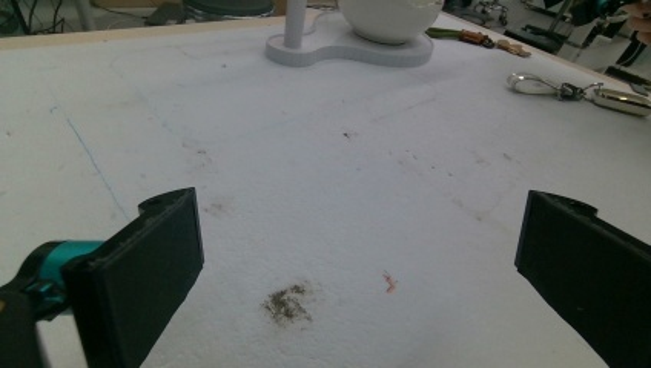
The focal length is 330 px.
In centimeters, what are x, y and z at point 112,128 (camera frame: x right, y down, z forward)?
(-15.3, -4.0, 23.8)

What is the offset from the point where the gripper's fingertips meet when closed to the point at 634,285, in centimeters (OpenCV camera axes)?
(5.0, 1.2, -4.9)

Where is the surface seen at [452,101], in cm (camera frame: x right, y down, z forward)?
(13.8, -9.0, 36.3)

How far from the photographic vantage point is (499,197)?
0.251 meters

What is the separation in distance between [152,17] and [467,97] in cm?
216.0

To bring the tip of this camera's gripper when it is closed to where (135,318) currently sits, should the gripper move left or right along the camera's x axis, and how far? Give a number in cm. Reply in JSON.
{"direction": "left", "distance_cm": 4.6}

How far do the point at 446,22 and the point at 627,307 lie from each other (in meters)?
0.674

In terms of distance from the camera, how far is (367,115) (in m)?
0.310

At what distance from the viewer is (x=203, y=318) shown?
0.150m

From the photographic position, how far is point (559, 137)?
34.4cm

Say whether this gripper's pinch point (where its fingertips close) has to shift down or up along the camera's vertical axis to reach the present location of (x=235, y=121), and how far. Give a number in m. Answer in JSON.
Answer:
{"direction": "up", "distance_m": 0.057}

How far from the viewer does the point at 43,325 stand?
0.125 metres

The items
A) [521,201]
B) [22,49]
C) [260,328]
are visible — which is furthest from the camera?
[22,49]

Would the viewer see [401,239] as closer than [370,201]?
Yes

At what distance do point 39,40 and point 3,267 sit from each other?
0.887ft

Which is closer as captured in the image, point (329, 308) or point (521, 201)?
point (329, 308)

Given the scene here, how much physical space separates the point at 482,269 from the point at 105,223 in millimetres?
215

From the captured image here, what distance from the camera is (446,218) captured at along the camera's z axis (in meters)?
0.224

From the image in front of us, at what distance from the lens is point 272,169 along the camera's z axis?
0.232 metres

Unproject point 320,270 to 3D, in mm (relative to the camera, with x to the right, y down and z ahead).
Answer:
(-3, 46, 178)

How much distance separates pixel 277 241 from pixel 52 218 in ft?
0.389

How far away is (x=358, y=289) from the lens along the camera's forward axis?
0.174 m

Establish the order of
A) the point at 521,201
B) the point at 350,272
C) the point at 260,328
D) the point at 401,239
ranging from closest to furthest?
the point at 260,328 < the point at 350,272 < the point at 401,239 < the point at 521,201

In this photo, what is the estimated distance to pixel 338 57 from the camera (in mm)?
399

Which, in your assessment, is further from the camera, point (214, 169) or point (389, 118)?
point (389, 118)

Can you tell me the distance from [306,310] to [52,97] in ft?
0.832

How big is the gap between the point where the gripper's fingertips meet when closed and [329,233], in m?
0.088
